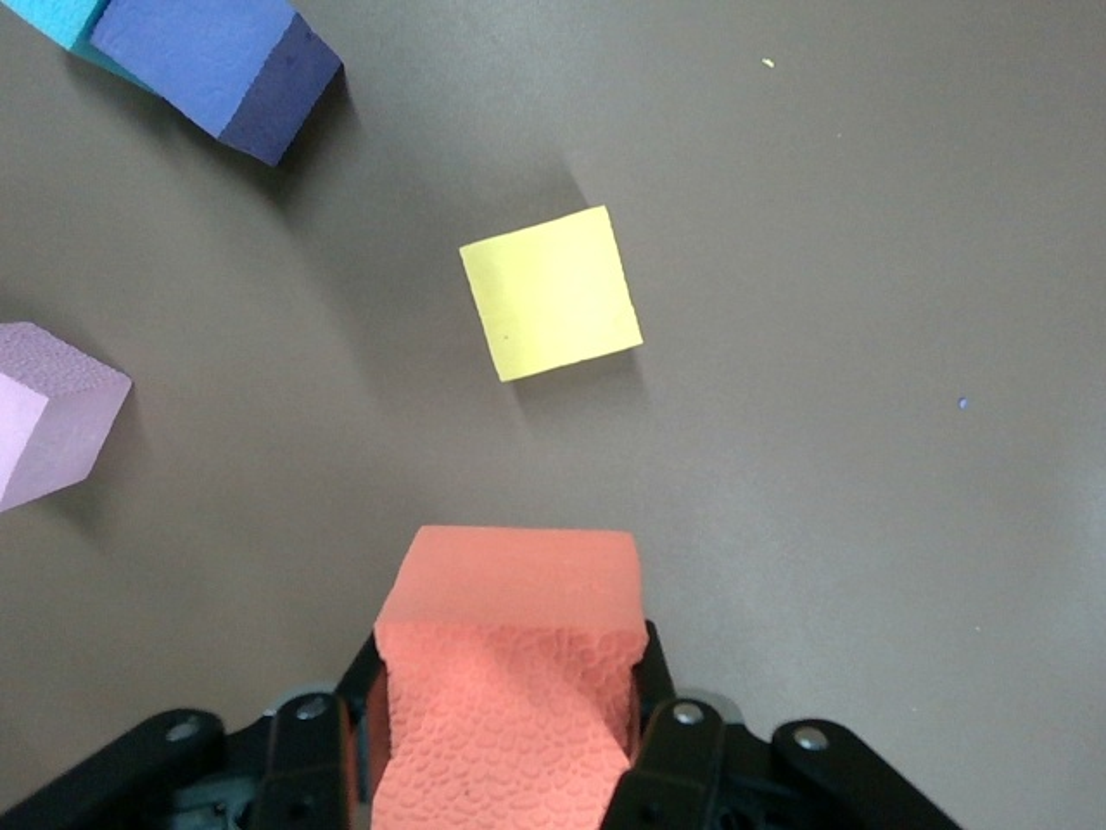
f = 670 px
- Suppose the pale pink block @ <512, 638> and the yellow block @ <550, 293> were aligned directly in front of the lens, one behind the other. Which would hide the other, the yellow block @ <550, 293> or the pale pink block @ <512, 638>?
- The pale pink block.
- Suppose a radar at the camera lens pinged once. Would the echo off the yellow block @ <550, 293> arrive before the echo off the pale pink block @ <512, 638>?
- No.
